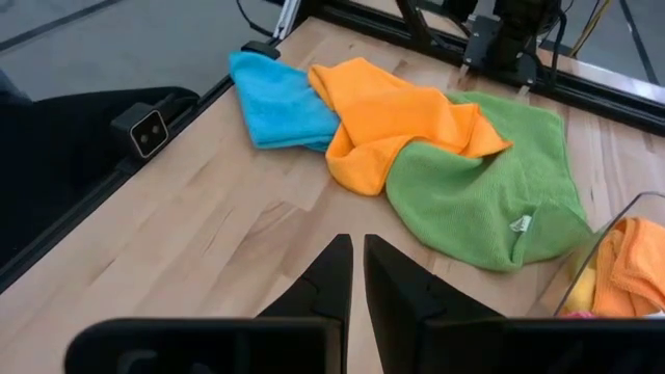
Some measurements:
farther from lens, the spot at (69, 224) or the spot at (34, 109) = the spot at (34, 109)
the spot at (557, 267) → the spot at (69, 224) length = 52 centimetres
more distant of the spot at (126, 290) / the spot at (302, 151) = the spot at (302, 151)
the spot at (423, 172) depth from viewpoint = 39 centimetres
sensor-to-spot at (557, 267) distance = 37 centimetres
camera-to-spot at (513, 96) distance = 57 centimetres
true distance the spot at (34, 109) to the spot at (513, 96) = 88 centimetres
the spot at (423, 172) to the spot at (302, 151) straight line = 15 centimetres
